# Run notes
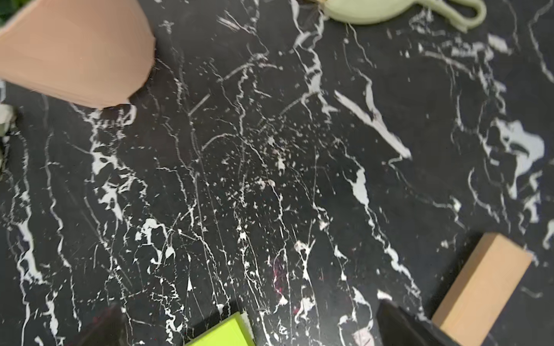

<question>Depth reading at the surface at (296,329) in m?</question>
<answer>Roughly 0.210 metres from the viewpoint.</answer>
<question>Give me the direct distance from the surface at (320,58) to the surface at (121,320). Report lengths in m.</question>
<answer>Just about 0.236 metres.</answer>
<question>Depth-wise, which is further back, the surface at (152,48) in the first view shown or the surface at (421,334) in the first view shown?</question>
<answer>The surface at (152,48) in the first view shown is further away.</answer>
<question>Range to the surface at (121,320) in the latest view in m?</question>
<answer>It's 0.082 metres away.</answer>
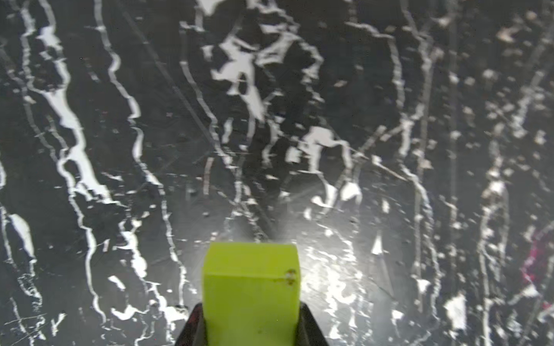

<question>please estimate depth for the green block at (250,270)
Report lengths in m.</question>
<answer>About 0.071 metres.</answer>
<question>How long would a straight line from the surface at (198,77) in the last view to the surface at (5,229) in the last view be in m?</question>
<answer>It's about 0.147 metres.</answer>
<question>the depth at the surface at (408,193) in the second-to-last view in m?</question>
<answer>About 0.221 metres from the camera.</answer>
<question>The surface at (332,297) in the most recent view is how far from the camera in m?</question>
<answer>0.149 metres.</answer>
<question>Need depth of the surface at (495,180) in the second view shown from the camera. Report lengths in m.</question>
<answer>The depth is 0.135 metres.</answer>
